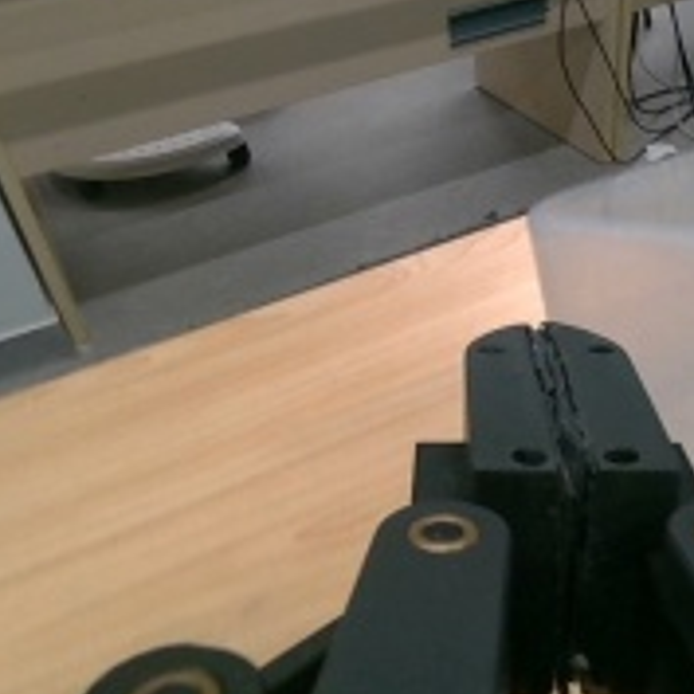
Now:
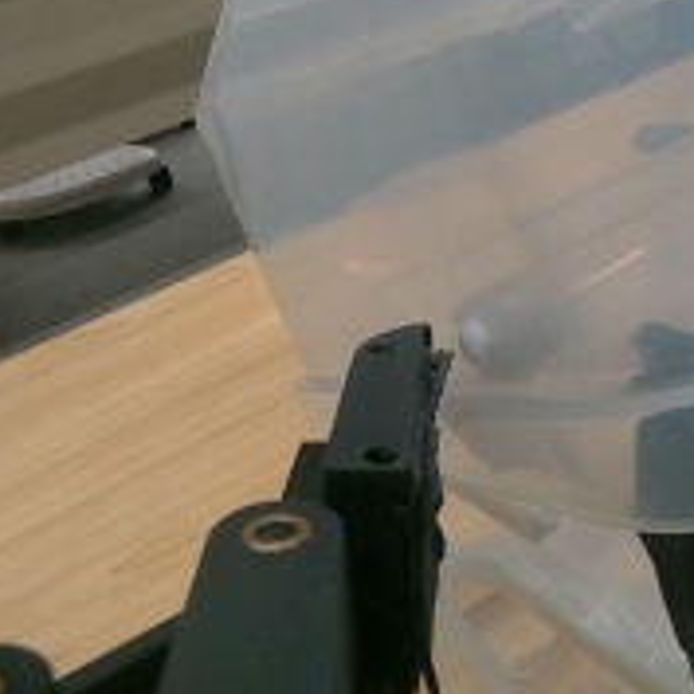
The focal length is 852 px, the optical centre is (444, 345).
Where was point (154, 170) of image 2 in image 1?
[235, 146]
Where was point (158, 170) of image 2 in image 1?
[239, 146]
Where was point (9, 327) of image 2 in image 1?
[87, 282]
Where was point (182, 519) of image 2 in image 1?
[354, 498]
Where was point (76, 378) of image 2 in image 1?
[246, 361]
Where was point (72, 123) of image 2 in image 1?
[177, 98]
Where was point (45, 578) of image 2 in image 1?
[236, 535]
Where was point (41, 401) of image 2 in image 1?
[215, 378]
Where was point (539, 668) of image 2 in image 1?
hidden
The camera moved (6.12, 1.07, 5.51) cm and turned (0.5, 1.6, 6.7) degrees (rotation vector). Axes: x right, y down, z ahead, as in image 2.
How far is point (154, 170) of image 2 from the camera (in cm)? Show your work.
Same point in image 1: (235, 146)
Lens distortion: small
Without the rotation = (235, 146) rotated by (-0.5, -1.6, -6.7) degrees = (189, 180)
Shift in x = 189 − 154 = 35 px
Pixels from centre = 189 − 444 = -255 px
Depth = (focal length × move right − pixels from centre × move ahead) / shift = (852 × 6.12 − (-255) × 5.51) / 35 = (5214.24 − (-1405.05)) / 35 = 6619.29 / 35 = 189.1 cm
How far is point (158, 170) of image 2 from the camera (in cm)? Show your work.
Same point in image 1: (239, 146)
Lens distortion: small
Without the rotation = (239, 146) rotated by (-0.5, -1.6, -6.7) degrees = (193, 179)
Shift in x = 193 − 158 = 35 px
Pixels from centre = 193 − 444 = -251 px
Depth = (focal length × move right − pixels from centre × move ahead) / shift = (852 × 6.12 − (-251) × 5.51) / 35 = (5214.24 − (-1383.01)) / 35 = 6597.25 / 35 = 188.5 cm
